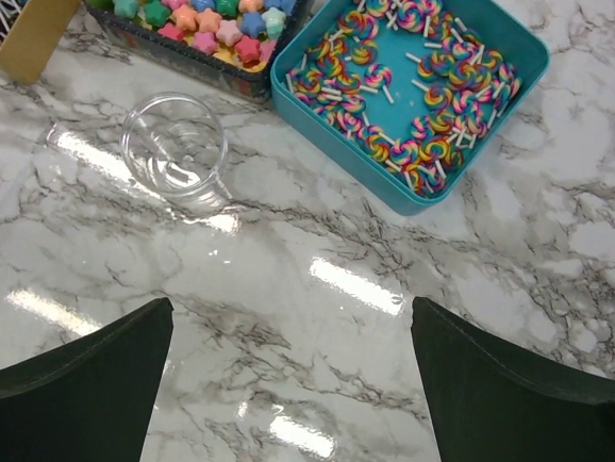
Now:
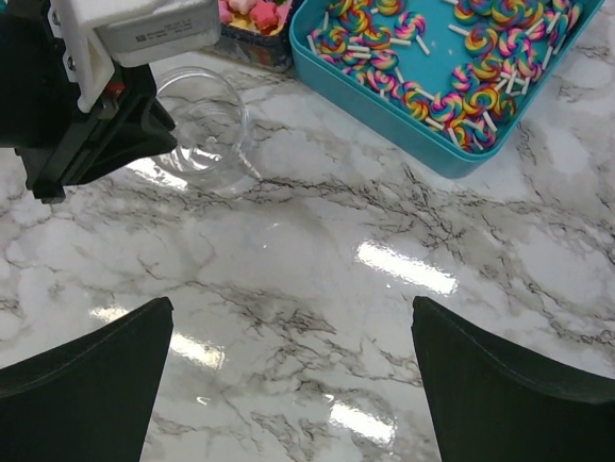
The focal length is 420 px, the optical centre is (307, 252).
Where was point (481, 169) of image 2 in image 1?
[430, 210]
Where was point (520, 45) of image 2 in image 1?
[470, 105]
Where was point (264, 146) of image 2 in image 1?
[237, 169]
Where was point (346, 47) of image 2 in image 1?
[320, 88]
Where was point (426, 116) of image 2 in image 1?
[386, 158]
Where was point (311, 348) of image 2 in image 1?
[266, 361]
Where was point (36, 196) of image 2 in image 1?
moved
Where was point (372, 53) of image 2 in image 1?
[343, 97]
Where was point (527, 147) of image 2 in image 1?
[470, 194]
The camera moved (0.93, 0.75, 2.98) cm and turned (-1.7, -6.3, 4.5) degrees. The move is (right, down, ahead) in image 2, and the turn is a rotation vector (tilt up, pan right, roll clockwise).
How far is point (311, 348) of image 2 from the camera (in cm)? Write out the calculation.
Match in image 1: (266, 361)
Lens distortion: small
With the camera's turn undone = (266, 361) rotated by (1.7, 6.3, -4.5) degrees = (320, 348)
Parallax in x = 320 − 311 = 9 px, too small to triangulate
Depth ≈ 35.6 cm
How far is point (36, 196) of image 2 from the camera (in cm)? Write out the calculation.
Match in image 1: it moved, so can't triangulate
Depth ≈ 21.9 cm
